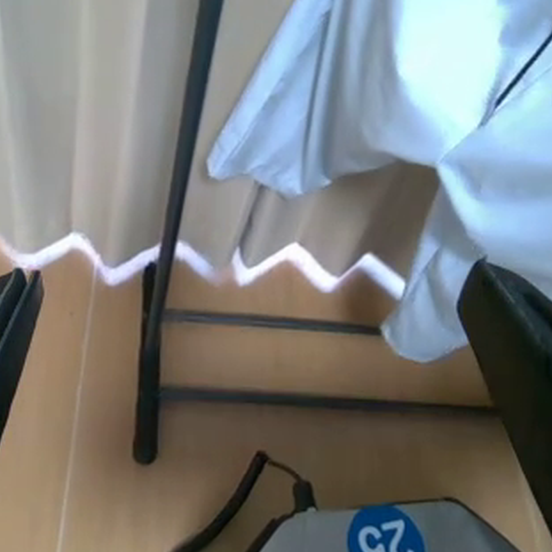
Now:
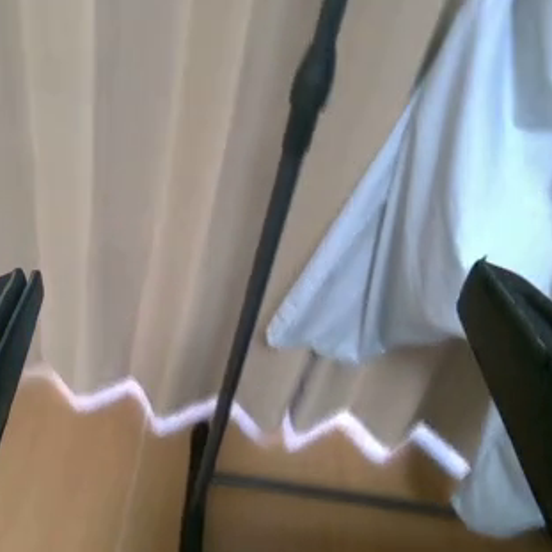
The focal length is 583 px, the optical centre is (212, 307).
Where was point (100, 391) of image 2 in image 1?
[44, 248]
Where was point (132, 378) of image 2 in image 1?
[76, 233]
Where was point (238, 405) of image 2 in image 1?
[185, 245]
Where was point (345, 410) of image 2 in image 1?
[293, 244]
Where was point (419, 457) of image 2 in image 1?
[364, 282]
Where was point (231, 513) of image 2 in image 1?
[185, 347]
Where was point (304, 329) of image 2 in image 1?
[246, 157]
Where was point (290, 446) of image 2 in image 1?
[240, 280]
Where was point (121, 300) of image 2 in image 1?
[53, 142]
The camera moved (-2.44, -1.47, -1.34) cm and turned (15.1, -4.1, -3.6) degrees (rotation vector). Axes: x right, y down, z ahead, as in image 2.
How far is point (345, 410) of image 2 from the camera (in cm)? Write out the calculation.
Same point in image 1: (293, 244)
Lens distortion: small
With the camera's turn undone = (293, 244) rotated by (-15.1, 4.1, 3.6) degrees = (336, 405)
Parallax in x = 336 - 345 = -9 px, too small to triangulate
Depth by eye ≈ 128.5 cm
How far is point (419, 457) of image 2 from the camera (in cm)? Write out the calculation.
Same point in image 1: (364, 282)
Lens distortion: small
With the camera's turn undone = (364, 282) rotated by (-15.1, 4.1, 3.6) degrees = (411, 451)
Parallax in x = 411 - 419 = -8 px, too small to triangulate
Depth by eye ≈ 128.4 cm
